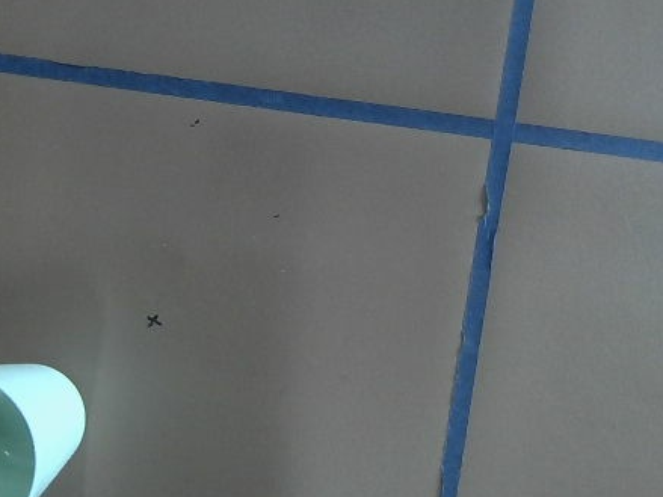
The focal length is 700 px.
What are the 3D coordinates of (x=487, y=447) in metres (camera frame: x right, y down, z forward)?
(0.081, 0.104, 0.363)

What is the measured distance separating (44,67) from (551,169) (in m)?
0.271

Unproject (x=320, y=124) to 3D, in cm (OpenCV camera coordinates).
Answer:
(-0.6, -6.5, 36.6)

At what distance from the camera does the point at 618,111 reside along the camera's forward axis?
366mm

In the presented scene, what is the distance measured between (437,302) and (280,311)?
3.23 inches

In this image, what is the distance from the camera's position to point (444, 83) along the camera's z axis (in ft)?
1.202

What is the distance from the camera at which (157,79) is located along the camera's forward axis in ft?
1.204

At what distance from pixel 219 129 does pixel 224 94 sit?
0.018m

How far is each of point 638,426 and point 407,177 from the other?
0.175 m

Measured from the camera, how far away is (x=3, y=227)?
0.366 metres

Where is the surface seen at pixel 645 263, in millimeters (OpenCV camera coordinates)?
(161, 8, 364)

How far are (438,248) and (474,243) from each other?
0.062ft

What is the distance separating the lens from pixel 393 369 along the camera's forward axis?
1.194 feet

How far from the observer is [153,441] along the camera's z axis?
0.364m

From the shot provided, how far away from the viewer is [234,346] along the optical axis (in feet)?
1.197

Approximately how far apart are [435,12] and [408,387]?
19.5cm

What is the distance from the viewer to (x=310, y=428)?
1.194 ft

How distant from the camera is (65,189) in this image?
1.203 feet
